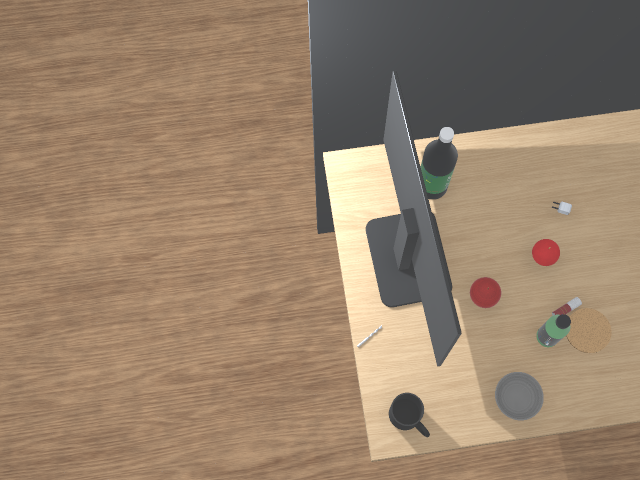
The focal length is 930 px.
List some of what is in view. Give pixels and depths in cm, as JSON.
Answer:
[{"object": "bowl", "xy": [519, 396], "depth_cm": 208.3}, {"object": "bottle", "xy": [439, 164], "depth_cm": 204.4}]

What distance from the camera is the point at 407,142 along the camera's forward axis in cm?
186.1

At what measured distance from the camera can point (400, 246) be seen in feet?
6.752

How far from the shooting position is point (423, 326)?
213.9 cm

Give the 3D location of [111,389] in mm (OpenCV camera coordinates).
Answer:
(-684, 491, 3040)

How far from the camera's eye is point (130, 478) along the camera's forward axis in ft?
9.684

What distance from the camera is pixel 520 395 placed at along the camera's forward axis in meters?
2.084

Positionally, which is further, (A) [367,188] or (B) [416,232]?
(A) [367,188]

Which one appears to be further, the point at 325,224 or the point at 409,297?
the point at 325,224

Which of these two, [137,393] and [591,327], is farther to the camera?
[137,393]

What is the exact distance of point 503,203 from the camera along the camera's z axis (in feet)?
7.316

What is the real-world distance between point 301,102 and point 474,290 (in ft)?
4.751

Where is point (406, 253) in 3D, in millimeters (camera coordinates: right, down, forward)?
(191, 30, 2046)

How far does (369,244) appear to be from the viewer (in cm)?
219.2

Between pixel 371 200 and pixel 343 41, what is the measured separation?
1.390 feet

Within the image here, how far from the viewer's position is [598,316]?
213.8cm

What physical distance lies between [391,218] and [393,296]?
0.192 meters

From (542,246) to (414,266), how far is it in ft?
1.009
